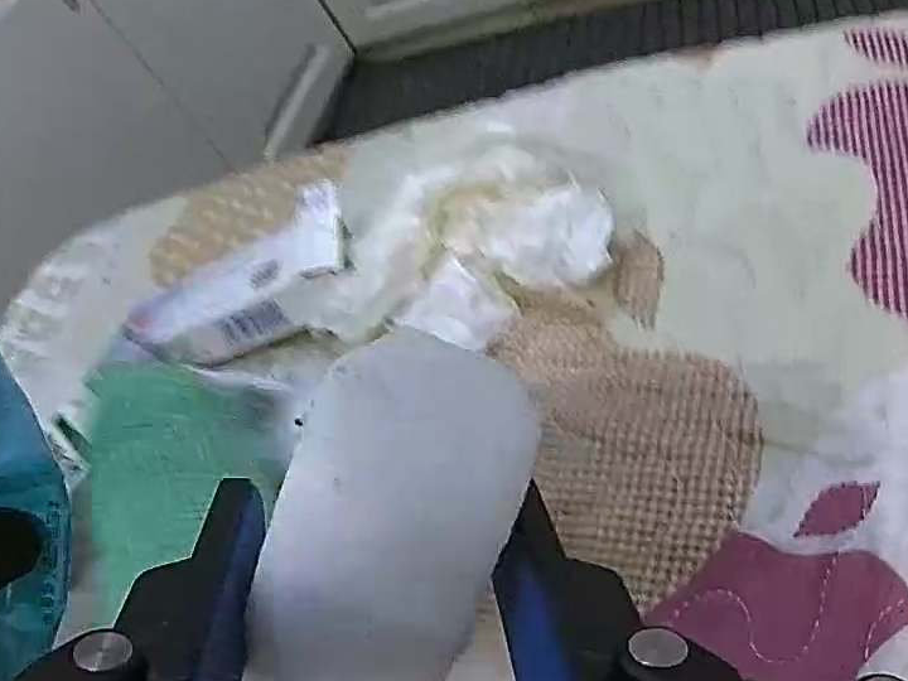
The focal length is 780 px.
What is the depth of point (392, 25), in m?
1.43
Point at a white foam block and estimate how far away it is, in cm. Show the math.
Location: (414, 460)
Edge pixels: (274, 513), (483, 589)
Size in the image = √((483 − 274)² + (589 − 513)²) = 222 px
Actual size ≈ 3.1 cm
Depth = focal length × actual size / size in the image = 780 × 3.1 / 222 = 10.9 cm
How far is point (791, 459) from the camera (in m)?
0.17
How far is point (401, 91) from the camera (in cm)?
140.4
